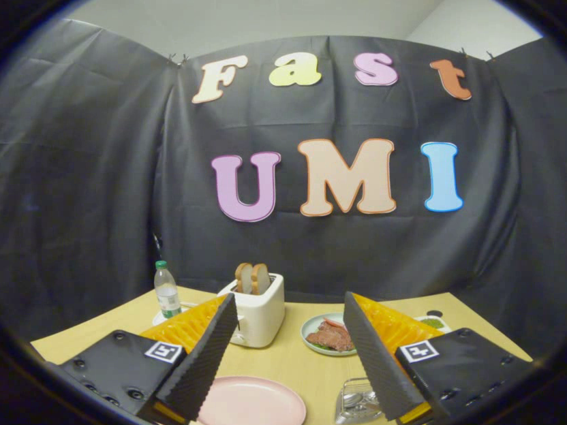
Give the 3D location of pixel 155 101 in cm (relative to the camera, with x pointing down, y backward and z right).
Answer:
(-67.2, -90.8, -70.4)

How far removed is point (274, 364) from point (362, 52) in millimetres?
1339

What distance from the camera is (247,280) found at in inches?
21.48

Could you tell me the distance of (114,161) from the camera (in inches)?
31.06

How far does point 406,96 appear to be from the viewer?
0.693 metres

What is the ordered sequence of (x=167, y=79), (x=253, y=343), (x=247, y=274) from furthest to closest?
(x=167, y=79) → (x=247, y=274) → (x=253, y=343)

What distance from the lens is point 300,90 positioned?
31.40 inches

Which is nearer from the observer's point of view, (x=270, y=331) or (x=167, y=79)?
(x=270, y=331)

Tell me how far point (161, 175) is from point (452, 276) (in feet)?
4.539

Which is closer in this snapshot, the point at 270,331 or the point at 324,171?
the point at 270,331

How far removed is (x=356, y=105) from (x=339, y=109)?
2.93 inches

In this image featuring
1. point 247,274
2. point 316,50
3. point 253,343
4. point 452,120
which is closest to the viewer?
point 253,343

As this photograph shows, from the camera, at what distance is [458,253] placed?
65.4cm

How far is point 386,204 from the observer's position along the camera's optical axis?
2.425ft

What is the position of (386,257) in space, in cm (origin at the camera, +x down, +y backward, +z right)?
(19.4, -74.7, 37.8)

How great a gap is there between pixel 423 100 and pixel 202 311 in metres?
1.030

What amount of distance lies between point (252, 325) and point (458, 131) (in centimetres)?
105.2

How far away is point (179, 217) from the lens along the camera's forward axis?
37.61 inches

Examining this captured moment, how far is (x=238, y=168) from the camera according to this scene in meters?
0.873

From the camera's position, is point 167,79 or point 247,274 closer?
point 247,274

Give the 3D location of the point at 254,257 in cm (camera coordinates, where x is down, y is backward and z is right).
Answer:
(20.4, -87.2, -11.7)

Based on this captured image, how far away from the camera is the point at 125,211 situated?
2.793 ft

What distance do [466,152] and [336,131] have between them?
557mm
